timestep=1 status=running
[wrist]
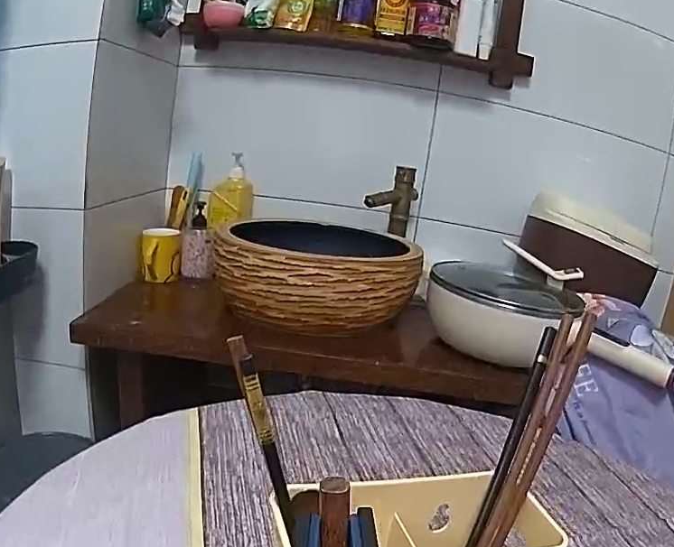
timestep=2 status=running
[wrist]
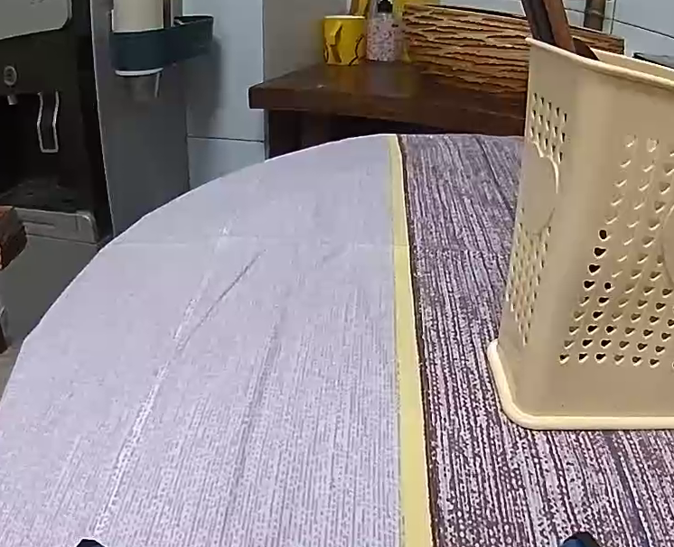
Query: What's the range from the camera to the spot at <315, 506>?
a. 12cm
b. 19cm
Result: b
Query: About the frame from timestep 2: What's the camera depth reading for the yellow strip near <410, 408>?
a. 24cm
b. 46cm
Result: a
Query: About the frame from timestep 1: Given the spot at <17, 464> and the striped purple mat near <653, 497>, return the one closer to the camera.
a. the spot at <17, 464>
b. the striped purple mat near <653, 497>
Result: b
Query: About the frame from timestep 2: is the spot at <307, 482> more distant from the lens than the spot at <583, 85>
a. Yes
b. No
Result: a
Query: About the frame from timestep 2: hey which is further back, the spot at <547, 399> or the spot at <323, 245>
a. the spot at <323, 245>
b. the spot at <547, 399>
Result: a
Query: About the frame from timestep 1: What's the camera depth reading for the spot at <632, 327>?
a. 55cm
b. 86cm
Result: b
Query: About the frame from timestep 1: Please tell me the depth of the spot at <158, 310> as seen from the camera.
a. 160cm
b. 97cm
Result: b
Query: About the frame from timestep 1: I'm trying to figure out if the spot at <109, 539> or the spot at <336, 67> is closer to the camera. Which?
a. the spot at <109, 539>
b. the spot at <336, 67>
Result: a
